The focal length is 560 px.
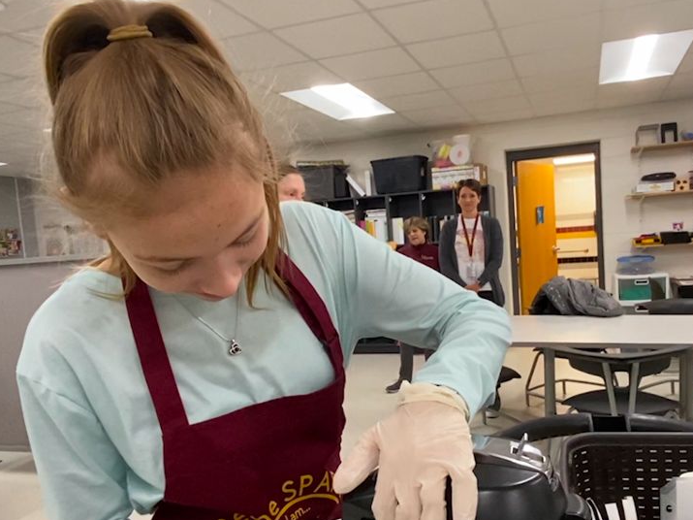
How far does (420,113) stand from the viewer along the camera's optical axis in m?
5.69

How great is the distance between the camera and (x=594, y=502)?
0.61 metres

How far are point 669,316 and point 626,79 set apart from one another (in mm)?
2590

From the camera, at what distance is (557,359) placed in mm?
4972

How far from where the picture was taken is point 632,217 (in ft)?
18.9

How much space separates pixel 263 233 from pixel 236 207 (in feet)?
0.27

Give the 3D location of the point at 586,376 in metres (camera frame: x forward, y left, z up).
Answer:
(4.63, -2.08, -1.01)

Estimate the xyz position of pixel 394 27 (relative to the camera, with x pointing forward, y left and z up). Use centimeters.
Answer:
(350, -31, 142)

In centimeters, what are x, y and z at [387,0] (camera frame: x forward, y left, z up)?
(313, -24, 141)

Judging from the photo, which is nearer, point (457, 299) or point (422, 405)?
point (422, 405)

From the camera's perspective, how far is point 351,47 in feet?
12.5

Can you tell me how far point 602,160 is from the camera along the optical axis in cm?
584

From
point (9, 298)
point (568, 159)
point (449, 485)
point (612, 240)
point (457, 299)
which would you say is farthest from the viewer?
point (568, 159)

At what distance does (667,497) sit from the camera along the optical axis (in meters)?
0.49

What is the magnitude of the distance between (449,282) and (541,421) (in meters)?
0.25

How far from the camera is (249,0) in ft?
10.2

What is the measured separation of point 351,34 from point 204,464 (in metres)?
3.35

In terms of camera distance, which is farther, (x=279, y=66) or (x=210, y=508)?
(x=279, y=66)

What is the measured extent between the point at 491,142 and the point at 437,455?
20.4ft

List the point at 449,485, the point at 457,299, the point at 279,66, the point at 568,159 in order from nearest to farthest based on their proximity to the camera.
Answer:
the point at 449,485 < the point at 457,299 < the point at 279,66 < the point at 568,159

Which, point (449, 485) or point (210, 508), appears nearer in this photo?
point (449, 485)

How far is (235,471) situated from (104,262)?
0.32 meters

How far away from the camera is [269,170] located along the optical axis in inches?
28.8
